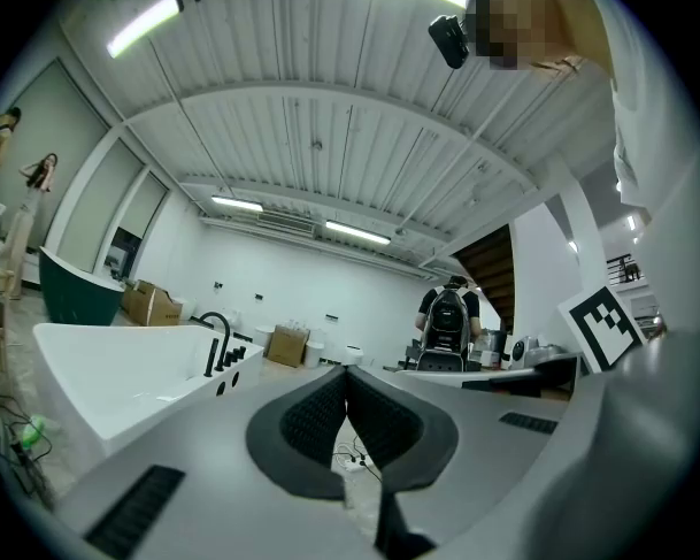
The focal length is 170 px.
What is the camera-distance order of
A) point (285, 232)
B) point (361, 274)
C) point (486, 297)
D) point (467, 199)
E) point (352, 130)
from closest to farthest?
point (352, 130) < point (467, 199) < point (486, 297) < point (285, 232) < point (361, 274)

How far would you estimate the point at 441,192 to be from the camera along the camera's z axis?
2.089 meters

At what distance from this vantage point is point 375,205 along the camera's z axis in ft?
8.924

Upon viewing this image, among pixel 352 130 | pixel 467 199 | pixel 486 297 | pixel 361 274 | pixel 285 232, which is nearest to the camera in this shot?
pixel 352 130

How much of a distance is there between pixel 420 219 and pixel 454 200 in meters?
0.702

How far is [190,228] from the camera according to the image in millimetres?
3309

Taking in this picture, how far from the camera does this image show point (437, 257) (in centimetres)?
334.5

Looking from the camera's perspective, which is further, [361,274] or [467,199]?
[361,274]

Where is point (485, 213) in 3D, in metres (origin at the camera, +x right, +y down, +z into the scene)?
(1.951, -0.953, 2.057)

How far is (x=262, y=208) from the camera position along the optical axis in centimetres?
288.4

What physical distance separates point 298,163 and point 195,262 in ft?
12.680

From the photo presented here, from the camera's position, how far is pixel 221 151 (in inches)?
76.34

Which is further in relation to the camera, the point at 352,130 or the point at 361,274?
the point at 361,274

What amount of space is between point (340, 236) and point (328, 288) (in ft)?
4.188

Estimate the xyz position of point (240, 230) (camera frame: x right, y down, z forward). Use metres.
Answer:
(-2.859, -1.306, 4.008)

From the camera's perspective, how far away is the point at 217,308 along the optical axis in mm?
3578

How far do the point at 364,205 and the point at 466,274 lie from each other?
3107 millimetres

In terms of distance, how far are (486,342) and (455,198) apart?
2420mm

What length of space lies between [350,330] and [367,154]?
11.278 ft

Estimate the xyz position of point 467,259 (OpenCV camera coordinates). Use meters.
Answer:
(2.386, -0.419, 3.165)

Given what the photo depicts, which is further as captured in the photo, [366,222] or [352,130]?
[366,222]

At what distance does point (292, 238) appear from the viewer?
3736mm

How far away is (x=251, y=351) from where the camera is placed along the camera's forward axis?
1291mm
